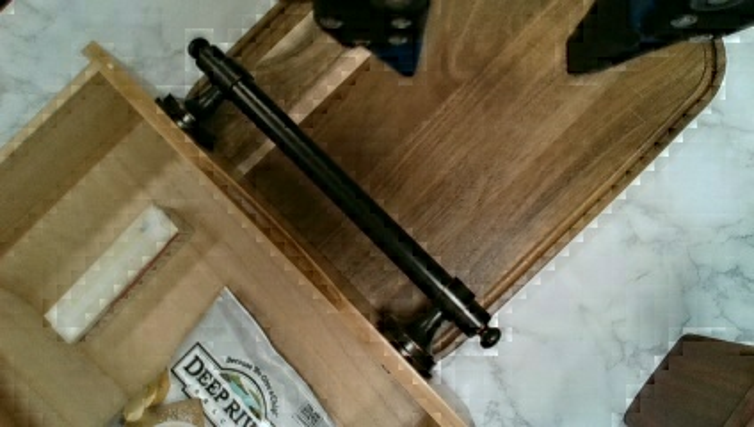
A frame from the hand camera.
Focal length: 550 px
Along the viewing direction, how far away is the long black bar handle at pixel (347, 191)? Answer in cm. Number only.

37.8

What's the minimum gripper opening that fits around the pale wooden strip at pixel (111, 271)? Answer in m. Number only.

0.028

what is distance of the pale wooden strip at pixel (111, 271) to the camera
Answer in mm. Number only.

400

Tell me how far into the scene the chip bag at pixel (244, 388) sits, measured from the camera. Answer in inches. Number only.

15.5

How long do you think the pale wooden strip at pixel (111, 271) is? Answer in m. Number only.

0.110

